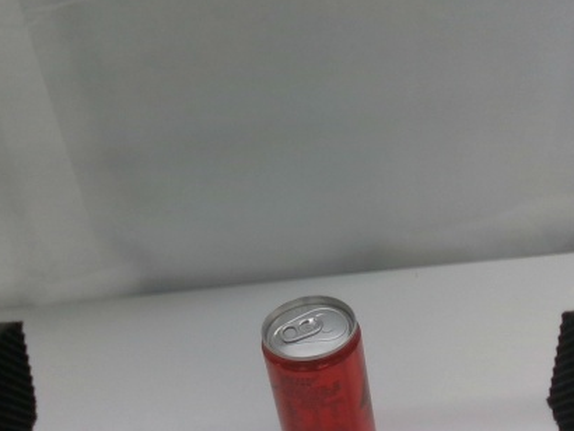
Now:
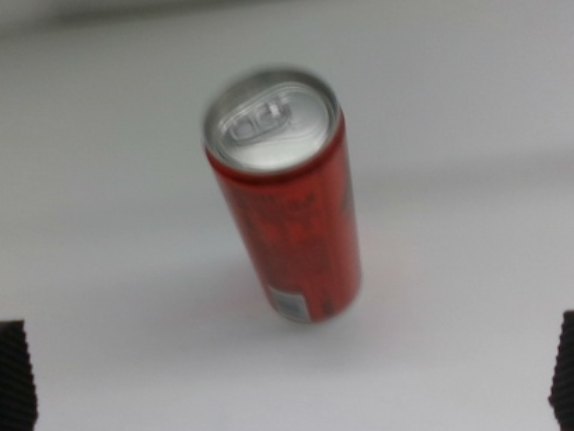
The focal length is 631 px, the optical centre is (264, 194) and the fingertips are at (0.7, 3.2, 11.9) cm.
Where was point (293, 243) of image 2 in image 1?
[324, 430]
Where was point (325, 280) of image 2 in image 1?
out of view
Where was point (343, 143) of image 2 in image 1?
[360, 346]
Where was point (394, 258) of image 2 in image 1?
out of view
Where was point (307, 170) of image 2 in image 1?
[333, 359]
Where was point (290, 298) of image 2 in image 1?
out of view
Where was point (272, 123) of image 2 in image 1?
[309, 329]
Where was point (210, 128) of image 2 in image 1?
[266, 330]
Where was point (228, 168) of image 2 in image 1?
[276, 356]
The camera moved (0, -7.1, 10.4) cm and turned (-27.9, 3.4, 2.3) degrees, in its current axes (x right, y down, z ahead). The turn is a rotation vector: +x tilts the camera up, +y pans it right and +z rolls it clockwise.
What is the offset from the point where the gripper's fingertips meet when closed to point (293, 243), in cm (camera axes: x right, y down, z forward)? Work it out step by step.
In image 1: (324, 430)
Lens distortion: small
Corrected for the turn = (324, 430) rotated by (27.9, -3.4, -2.3) degrees = (286, 110)
Shift in y = 110 - 243 = -133 px
Pixels from centre = 110 - 194 = -84 px
Depth = (focal length * move down - pixels from centre * move ahead) / shift = (631 * (-7.1) - (-84) * 10.4) / (-133) = (-4480.1 - (-873.6)) / (-133) = -3606.5 / (-133) = 27.1 cm
Right of the camera = (x - centre x) * depth / focal length = (293 - 264) * 27.1 / 631 = 1.2 cm
Down from the camera = (y - centre y) * depth / focal length = (243 - 194) * 27.1 / 631 = 2.1 cm
Offset = (right, down, depth) - fingertips = (1.2, 2.1, 27.1) - (0.7, 3.2, 11.9) = (0.5, -1.1, 15.2) cm
Would the fingertips close on that exact spot? no
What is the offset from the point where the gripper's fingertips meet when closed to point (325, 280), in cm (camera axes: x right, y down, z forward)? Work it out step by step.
In image 1: out of view, so can't triangulate
Estimated depth: about 29.4 cm
Right of the camera = (x - centre x) * depth / focal length = (325 - 264) * 29.4 / 631 = 2.8 cm
Down from the camera = (y - centre y) * depth / focal length = (280 - 194) * 29.4 / 631 = 4.0 cm
Offset = (right, down, depth) - fingertips = (2.8, 4.0, 29.4) - (0.7, 3.2, 11.9) = (2.1, 0.8, 17.5) cm
Would the fingertips close on that exact spot? no
